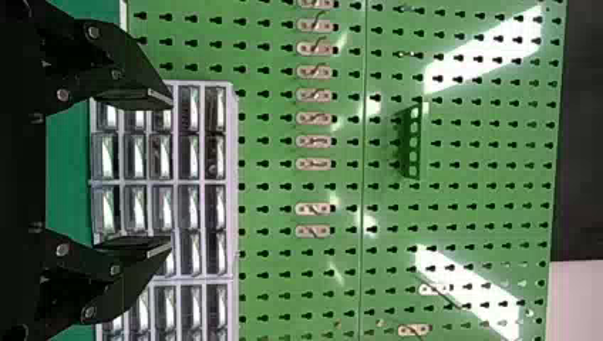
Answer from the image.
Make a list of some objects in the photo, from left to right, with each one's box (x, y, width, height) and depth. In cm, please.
green pegboard: [128, 0, 438, 341], 77.1 cm
green tool holder: [128, 0, 237, 340], 73.3 cm
green tool holder: [360, 0, 206, 341], 80.6 cm

